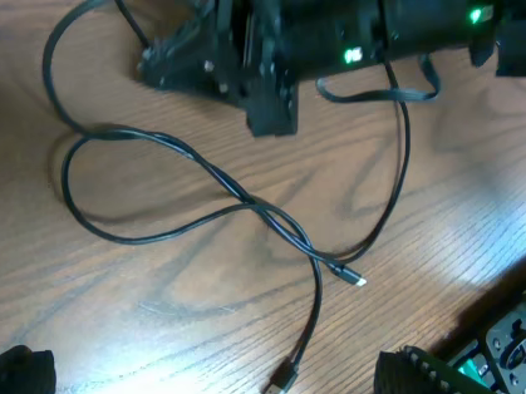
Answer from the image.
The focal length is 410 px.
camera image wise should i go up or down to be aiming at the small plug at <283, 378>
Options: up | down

down

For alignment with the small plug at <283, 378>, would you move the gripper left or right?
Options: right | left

right

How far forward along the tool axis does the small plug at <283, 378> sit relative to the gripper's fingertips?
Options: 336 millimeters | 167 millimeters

167 millimeters

